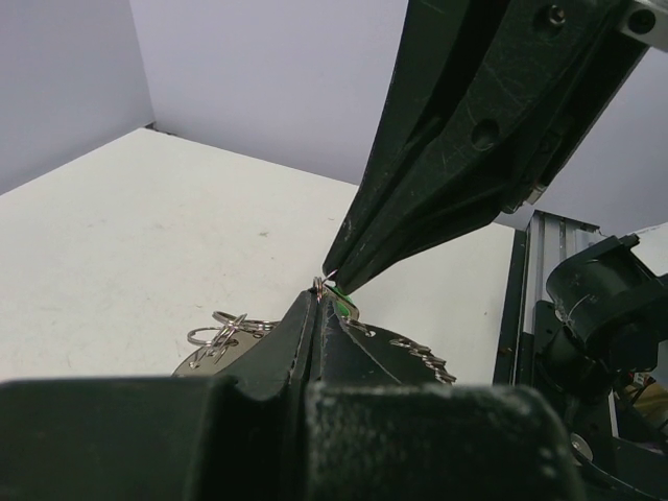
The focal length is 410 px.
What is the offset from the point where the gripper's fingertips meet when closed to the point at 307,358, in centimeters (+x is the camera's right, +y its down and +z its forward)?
(0.0, 0.5, -6.1)

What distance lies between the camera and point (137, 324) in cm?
42.7

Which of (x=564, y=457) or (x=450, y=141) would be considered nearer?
(x=564, y=457)

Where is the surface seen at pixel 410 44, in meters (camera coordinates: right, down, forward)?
(0.025, -0.067, 0.129)

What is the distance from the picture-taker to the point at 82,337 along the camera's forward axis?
41.0 cm

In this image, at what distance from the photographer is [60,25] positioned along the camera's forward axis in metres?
0.597

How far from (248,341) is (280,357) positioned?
0.081m

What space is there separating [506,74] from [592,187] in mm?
565

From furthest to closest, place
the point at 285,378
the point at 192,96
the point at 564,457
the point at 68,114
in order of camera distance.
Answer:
the point at 192,96 → the point at 68,114 → the point at 285,378 → the point at 564,457

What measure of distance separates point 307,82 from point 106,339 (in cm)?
47.3

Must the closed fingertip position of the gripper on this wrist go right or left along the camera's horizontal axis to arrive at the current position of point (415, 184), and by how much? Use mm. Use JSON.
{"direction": "right", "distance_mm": 34}

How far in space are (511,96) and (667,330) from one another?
0.282m

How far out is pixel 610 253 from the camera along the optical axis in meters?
0.323

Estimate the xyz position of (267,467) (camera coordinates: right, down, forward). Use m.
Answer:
(-0.009, 0.030, 0.057)

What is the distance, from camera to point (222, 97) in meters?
0.732

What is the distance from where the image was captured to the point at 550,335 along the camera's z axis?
1.433 feet

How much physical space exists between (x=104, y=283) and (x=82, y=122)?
14.53 inches

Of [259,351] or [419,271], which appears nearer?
[259,351]

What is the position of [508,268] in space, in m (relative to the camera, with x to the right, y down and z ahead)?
(0.231, 0.018, 0.533)

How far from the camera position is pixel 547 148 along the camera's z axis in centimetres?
14.5

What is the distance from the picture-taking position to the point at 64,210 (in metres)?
0.572

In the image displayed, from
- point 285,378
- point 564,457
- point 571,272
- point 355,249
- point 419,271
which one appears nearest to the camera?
point 564,457

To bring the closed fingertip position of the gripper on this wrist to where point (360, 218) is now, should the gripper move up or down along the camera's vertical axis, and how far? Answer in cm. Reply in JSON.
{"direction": "up", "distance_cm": 3.1}

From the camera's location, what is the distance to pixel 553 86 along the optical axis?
0.110 meters

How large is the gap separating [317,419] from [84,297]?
50.0 cm

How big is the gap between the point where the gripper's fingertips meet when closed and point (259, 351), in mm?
59

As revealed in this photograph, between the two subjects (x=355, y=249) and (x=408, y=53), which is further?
(x=355, y=249)
